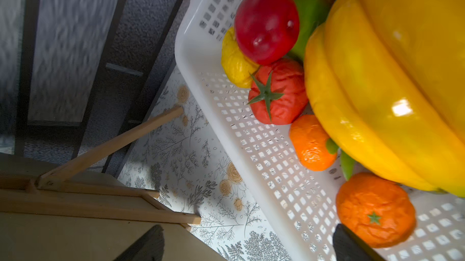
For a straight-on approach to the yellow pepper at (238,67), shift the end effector 0.5 in to the left and 2.6 in up.
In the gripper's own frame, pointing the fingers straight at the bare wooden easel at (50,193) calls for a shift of 10.2 in to the left and 2.9 in down.
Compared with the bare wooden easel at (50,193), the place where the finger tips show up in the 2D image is lower.
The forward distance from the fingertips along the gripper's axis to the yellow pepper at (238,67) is 6.0 in.
